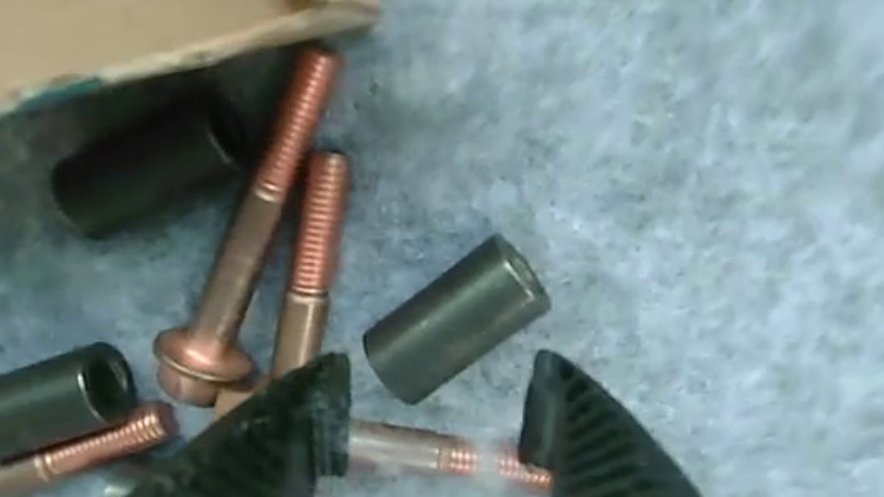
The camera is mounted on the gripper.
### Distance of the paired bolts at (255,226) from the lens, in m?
Depth: 0.150m.

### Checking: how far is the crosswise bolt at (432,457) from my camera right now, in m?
The crosswise bolt at (432,457) sits about 0.162m away.

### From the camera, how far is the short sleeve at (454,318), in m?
About 0.145m.

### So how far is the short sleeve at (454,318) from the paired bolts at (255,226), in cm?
roughly 4.3cm

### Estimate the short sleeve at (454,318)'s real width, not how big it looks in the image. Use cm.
Somewhere near 1.7cm.

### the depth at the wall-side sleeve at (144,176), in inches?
5.6in.

